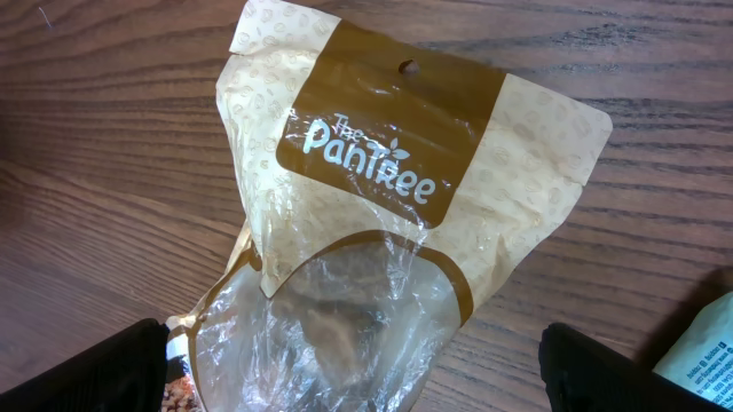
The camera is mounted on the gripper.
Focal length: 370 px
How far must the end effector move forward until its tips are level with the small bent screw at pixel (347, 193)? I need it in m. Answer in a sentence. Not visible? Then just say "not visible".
not visible
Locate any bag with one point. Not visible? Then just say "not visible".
(389, 196)
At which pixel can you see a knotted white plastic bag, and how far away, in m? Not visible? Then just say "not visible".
not visible
